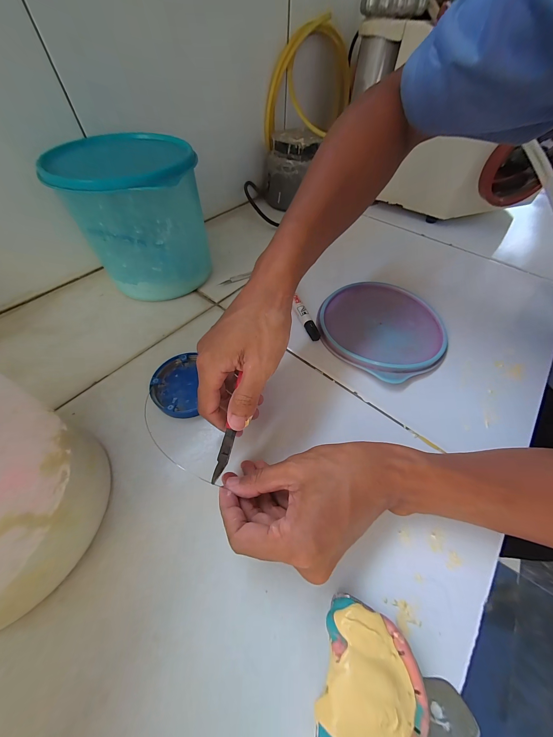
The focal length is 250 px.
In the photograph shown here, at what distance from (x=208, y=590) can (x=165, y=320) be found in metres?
0.303

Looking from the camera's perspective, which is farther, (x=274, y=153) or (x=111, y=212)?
(x=274, y=153)

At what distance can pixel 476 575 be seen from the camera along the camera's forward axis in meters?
0.195

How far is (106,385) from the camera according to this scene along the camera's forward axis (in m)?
0.292

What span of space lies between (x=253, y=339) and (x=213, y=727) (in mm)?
240

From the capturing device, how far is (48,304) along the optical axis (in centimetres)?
36.6

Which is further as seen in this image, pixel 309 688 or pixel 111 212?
pixel 111 212

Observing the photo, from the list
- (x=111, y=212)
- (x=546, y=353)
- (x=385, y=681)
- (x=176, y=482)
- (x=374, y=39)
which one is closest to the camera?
(x=385, y=681)

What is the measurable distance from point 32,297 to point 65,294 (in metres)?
0.046

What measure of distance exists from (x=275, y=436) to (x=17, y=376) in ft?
1.009

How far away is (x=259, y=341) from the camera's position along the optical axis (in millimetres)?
187

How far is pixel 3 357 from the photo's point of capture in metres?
0.311

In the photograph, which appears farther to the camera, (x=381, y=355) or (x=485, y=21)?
(x=381, y=355)

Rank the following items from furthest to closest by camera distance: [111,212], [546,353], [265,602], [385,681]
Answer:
[546,353] → [111,212] → [265,602] → [385,681]

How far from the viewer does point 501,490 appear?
17.7 cm

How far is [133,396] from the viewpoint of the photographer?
0.933 feet

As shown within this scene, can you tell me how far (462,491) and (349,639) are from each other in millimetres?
122

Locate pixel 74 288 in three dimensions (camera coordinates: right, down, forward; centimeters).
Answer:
(-31.4, -12.4, 39.0)

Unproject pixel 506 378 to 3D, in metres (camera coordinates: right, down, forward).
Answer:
(0.276, 0.012, 0.302)

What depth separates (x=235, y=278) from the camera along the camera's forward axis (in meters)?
0.401

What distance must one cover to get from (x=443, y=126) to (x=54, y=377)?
47.0cm

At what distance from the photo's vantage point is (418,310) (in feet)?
1.164

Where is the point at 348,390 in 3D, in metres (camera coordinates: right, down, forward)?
(0.083, 0.026, 0.290)
